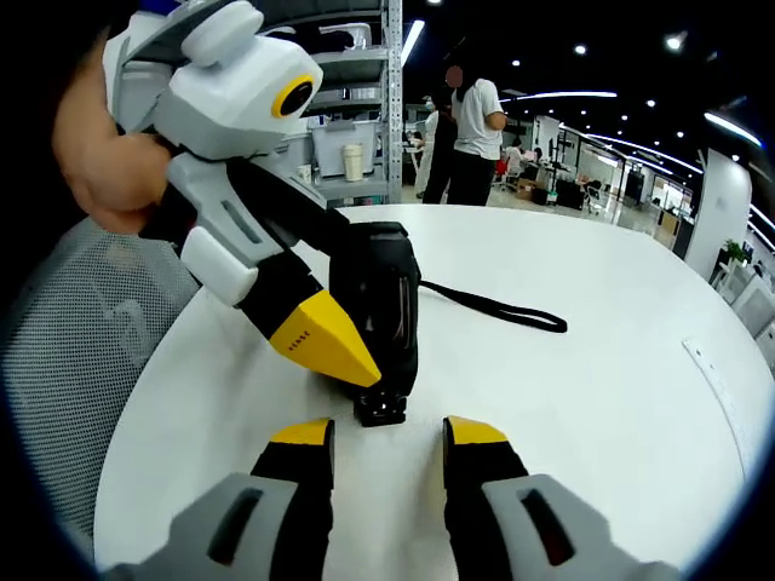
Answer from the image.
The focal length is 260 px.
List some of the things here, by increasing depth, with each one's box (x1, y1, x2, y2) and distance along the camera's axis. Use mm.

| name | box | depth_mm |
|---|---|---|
| gray metal shelf | [314, 171, 389, 201] | 901 |
| clear plastic bin | [311, 121, 378, 178] | 905 |
| clear plastic bin | [275, 133, 314, 176] | 983 |
| cardboard box | [516, 179, 538, 201] | 3766 |

